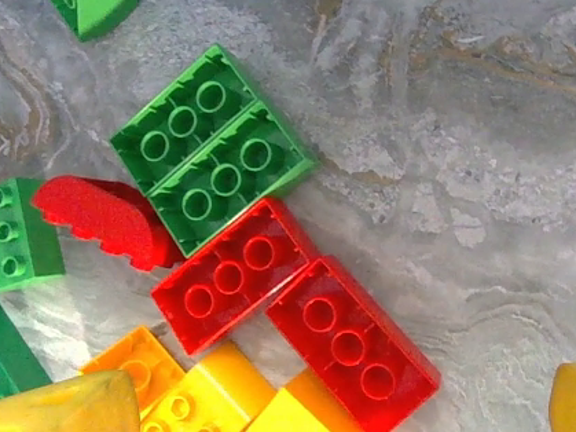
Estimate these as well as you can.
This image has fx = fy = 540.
Prompt: With sorted(objs, key=lambda o: -o.x), would the green lego at (14, 248) appear after or before a detection at the image's centre column?
a) before b) after
Response: b)

Prompt: Seen from the wrist camera, if the green lego at (14, 248) were carried over to a box held by the gripper, which way would the green lego at (14, 248) move, right or left?
a) left b) right
Response: b)

